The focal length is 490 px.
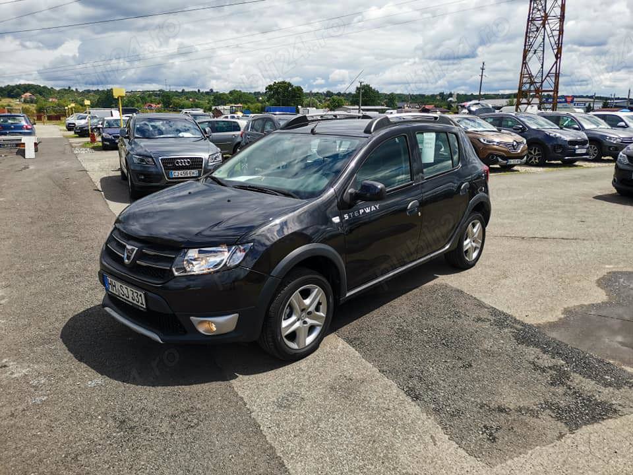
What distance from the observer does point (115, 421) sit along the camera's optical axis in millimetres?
2873

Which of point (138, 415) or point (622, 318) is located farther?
point (622, 318)

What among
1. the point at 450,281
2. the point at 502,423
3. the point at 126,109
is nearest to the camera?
the point at 502,423

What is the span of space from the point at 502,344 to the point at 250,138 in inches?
491

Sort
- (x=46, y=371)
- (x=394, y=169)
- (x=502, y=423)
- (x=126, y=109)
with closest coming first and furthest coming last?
(x=502, y=423), (x=46, y=371), (x=394, y=169), (x=126, y=109)

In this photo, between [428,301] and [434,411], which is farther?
[428,301]

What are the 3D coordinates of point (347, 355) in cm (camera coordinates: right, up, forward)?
(23, -89, 367)

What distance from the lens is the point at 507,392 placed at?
319 centimetres

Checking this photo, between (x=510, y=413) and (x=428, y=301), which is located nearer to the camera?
(x=510, y=413)

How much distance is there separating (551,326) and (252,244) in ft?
8.97

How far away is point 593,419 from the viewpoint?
2922 millimetres

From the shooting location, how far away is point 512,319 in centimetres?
432

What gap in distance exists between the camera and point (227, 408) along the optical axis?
302 cm

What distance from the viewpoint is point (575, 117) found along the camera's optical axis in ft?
60.4

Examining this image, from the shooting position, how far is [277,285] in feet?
10.8

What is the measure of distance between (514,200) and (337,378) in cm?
797

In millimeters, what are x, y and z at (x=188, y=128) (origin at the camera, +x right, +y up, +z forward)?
(-2938, 2513, 11273)

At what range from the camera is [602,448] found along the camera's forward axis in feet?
8.75

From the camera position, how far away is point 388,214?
13.5 ft

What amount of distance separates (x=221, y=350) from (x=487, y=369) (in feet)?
6.42

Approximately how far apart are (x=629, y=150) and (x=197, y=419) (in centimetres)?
988

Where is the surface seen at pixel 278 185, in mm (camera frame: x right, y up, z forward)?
(-309, 428, 3996)

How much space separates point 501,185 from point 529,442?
10338 millimetres
